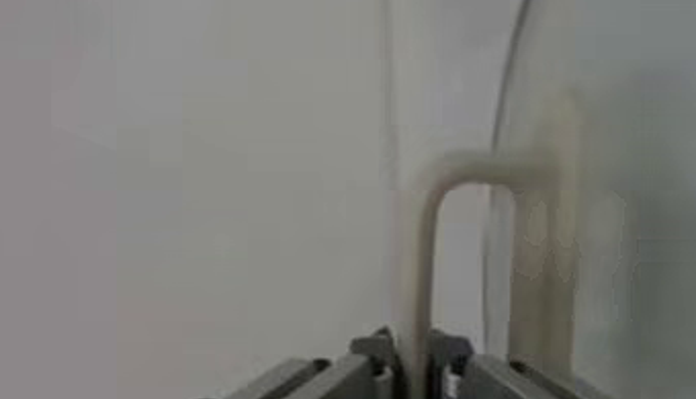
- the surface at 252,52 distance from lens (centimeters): 59.5
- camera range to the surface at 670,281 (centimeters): 21.6
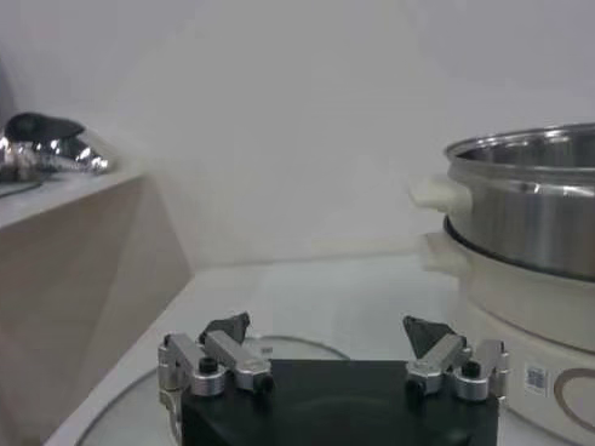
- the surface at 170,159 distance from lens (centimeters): 75.7
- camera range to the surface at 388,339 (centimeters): 48.1
